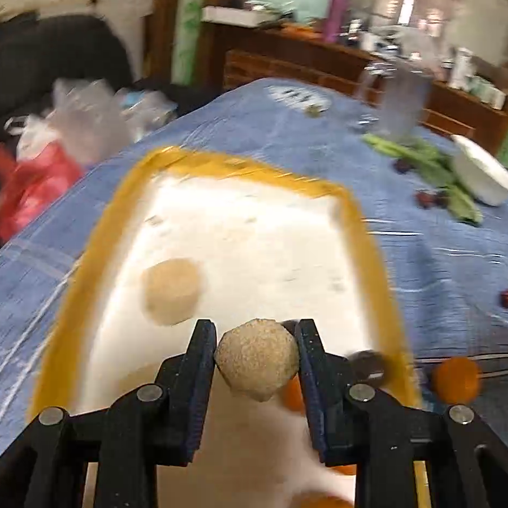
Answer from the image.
- Locate the yellow-rimmed white tray with one point. Return JSON.
- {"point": [236, 165]}
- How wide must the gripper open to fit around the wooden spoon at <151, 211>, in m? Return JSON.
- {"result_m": null}
- Where in the image do you see a dark plum, and how far from the camera (in m)? Return JSON.
- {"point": [369, 363], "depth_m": 0.183}
- What gripper opening do I need for the pale rough round fruit at <256, 358>, in m? Return JSON.
- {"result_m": 0.028}
